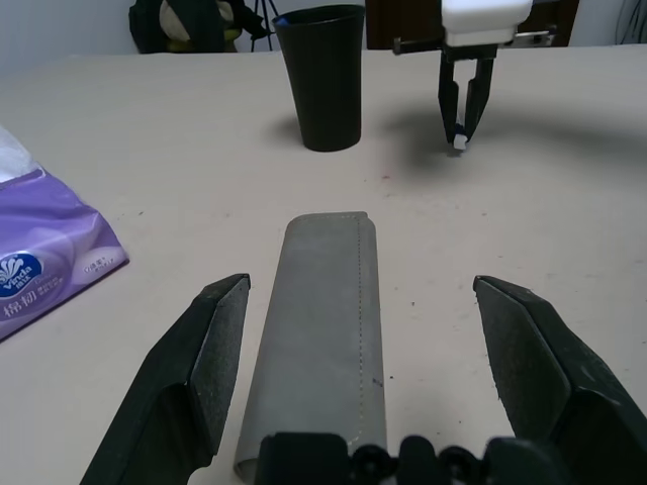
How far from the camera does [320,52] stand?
319 mm

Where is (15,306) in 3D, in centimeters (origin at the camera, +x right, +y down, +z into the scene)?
(-18.3, 3.6, 23.3)

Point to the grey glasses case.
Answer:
(318, 334)

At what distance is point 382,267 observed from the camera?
25.0 centimetres

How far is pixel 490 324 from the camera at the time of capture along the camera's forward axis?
108mm

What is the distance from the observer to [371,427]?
0.500 ft

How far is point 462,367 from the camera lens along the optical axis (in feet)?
0.618

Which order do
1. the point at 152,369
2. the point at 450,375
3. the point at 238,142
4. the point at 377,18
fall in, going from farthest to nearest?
the point at 377,18, the point at 238,142, the point at 450,375, the point at 152,369

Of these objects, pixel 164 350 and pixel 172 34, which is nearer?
pixel 164 350

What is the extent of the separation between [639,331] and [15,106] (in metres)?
0.865

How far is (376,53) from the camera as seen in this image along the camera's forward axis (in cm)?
65.8

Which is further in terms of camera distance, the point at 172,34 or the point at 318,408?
the point at 172,34

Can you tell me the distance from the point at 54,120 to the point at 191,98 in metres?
0.204

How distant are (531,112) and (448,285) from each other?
10.76 inches

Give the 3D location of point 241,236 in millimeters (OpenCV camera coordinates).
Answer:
(-61, -7, 294)

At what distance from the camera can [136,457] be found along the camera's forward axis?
0.063 metres

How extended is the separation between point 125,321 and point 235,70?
561 mm

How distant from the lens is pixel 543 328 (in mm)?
87
